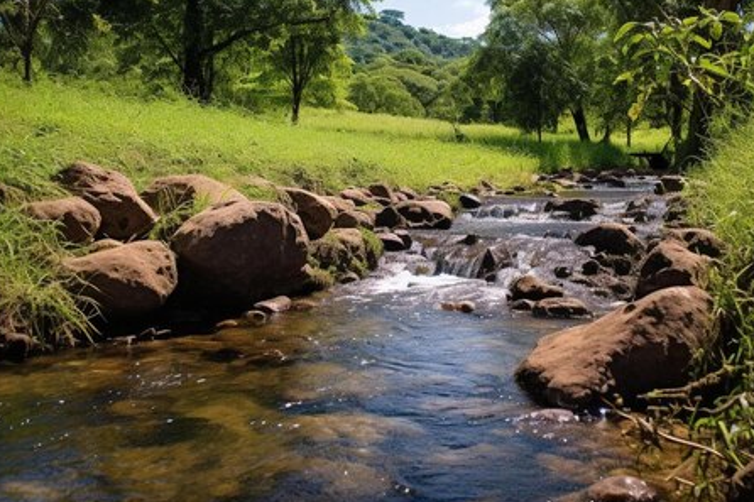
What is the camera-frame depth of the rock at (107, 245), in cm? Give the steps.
Edge pixels: (87, 250), (123, 243)
Actual span across the line of sight ≈ 34.5 cm
Span in pixels = √((123 − 87)² + (250 − 243)²) = 37 px
Focal length ≈ 660 px
Distance from the camera = focal length × actual span / span in pixels = 660 × 34.5 / 37 = 615.4 cm
